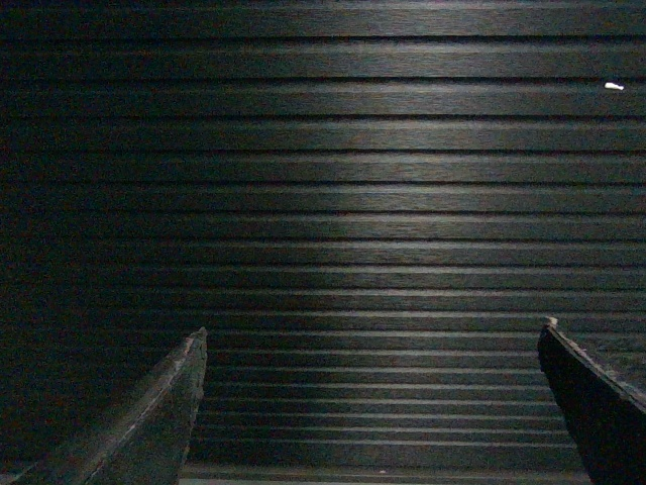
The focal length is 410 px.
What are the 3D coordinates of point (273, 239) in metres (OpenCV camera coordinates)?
(-0.043, -0.008, 0.307)

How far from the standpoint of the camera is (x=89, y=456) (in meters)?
0.063

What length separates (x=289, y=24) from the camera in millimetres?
236

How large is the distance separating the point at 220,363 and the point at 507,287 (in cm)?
25.5

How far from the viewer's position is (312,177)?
0.279m

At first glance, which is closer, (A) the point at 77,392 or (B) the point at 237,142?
(B) the point at 237,142

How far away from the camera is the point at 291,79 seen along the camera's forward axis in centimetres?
25.0

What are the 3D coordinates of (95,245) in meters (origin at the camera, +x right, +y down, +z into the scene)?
(-0.181, -0.004, 0.310)

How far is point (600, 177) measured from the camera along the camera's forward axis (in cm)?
27.4

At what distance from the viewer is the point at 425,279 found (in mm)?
320

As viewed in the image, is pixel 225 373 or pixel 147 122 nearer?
pixel 147 122

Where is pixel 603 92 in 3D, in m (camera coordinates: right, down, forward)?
(0.168, -0.098, 0.248)

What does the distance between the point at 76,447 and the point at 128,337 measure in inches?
12.53

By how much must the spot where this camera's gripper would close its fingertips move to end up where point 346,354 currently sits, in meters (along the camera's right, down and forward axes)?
(0.006, 0.069, 0.259)

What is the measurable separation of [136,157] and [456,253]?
24.0cm

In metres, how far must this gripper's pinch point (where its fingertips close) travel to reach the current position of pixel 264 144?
0.199

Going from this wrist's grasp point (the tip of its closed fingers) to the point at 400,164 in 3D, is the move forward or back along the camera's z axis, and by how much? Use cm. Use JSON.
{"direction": "forward", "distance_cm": 17.3}

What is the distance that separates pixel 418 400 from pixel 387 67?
29.6 centimetres

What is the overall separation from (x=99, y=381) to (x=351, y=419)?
9.51 inches

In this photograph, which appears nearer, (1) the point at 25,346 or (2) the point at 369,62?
(2) the point at 369,62

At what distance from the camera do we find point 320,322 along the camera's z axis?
13.53 inches

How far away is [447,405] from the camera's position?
1.274ft

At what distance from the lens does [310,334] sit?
35.1 centimetres

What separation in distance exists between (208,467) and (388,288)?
301 millimetres

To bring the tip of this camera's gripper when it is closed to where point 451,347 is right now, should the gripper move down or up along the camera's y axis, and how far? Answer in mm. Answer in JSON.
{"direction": "down", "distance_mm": 61}
